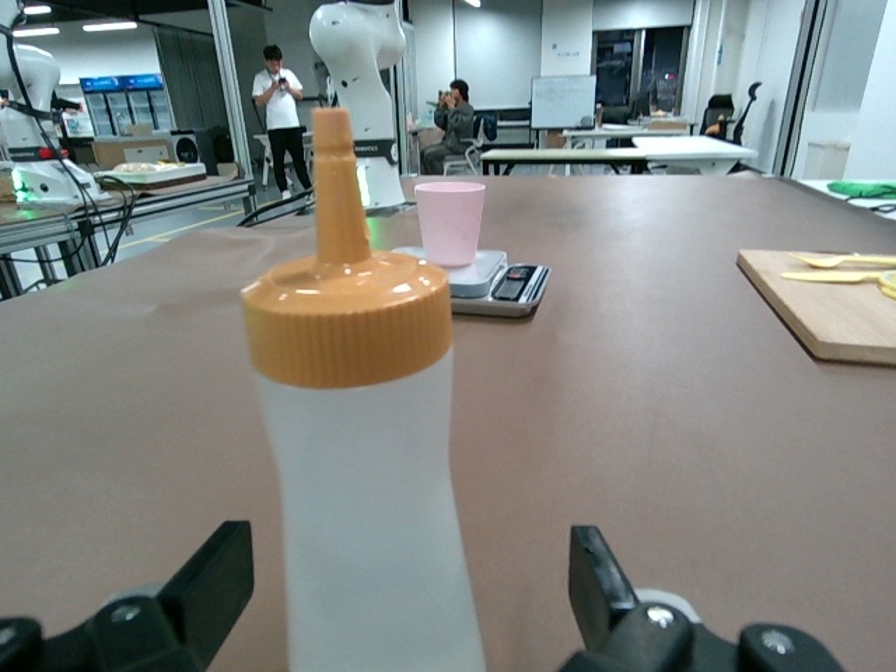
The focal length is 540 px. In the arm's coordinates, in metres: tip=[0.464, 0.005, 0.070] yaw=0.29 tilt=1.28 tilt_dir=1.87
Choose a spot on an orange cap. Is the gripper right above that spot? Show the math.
Orange cap: at (346, 315)
Spot straight below the gripper: (415, 535)
Error right in the picture ~ -0.008 m
Error up in the picture ~ -0.020 m (as if seen from straight overhead; perspective puts the point's pixel above the landing spot)
Picture right, in the arm's axes = (cos(yaw), sin(yaw)) = (cos(0.29), sin(0.29)) = (0.958, 0.286)
Picture up, in the arm's axes = (-sin(yaw), cos(yaw)) = (-0.286, 0.958)
Move = error right * picture right + error up * picture up = -0.008 * (0.958, 0.286) + (-0.020) * (-0.286, 0.958) = (-0.002, -0.021) m
Target = tip + move = (0.464, 0.005) + (-0.002, -0.021) = (0.462, -0.016) m
Length of the move = sqrt((-0.002)**2 + (-0.021)**2) = 0.021 m
Lined up (within 0.02 m)? 0.021 >= 0.02, so no
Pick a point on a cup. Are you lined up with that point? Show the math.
Cup: at (450, 206)
Spot straight below the gripper: (415, 535)
Error right in the picture ~ 0.017 m
Error up in the picture ~ 0.445 m
Picture right, in the arm's axes = (cos(yaw), sin(yaw)) = (cos(0.29), sin(0.29)) = (0.958, 0.286)
Picture up, in the arm's axes = (-sin(yaw), cos(yaw)) = (-0.286, 0.958)
Move = error right * picture right + error up * picture up = 0.017 * (0.958, 0.286) + 0.445 * (-0.286, 0.958) = (-0.111, 0.431) m
Target = tip + move = (0.464, 0.005) + (-0.111, 0.431) = (0.353, 0.436) m
Length of the move = sqrt((-0.111)**2 + 0.431**2) = 0.445 m
Lined up (within 0.02 m)? 0.445 >= 0.02, so no
